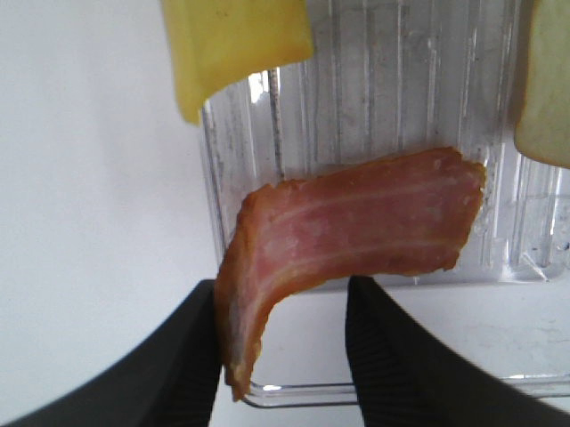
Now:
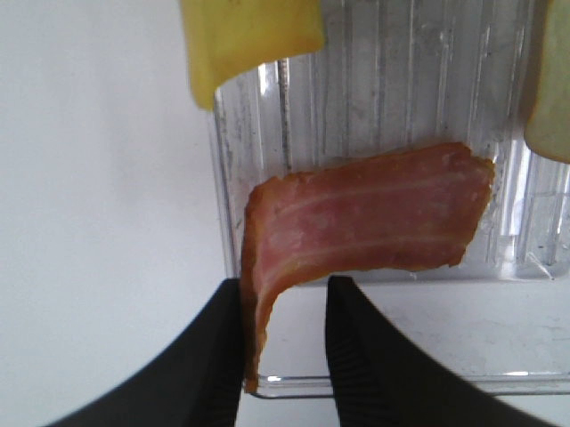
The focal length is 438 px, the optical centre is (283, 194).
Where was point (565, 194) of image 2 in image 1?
[557, 196]
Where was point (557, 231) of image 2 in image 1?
[551, 233]
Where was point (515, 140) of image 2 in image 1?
[505, 144]
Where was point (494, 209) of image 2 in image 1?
[487, 212]
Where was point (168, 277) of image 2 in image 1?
[164, 287]
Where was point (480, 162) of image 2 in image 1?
[471, 166]
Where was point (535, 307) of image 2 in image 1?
[531, 309]
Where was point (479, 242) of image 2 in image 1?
[473, 245]
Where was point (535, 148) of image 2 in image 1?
[525, 151]
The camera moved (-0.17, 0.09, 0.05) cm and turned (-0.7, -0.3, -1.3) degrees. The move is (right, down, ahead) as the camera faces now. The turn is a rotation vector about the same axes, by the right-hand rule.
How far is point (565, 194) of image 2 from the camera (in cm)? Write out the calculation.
Same point in image 1: (557, 196)
Lens distortion: small
With the camera's turn undone = (557, 196) rotated by (0.7, 0.3, 1.3) degrees = (560, 197)
Shift in x = 560 - 565 = -5 px, too small to triangulate
Depth by eye ≈ 16.1 cm
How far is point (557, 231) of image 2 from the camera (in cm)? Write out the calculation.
Same point in image 1: (551, 233)
Lens distortion: small
With the camera's turn undone = (551, 233) rotated by (0.7, 0.3, 1.3) degrees = (553, 234)
Shift in x = 553 - 557 = -4 px, too small to triangulate
Depth by eye ≈ 16.7 cm
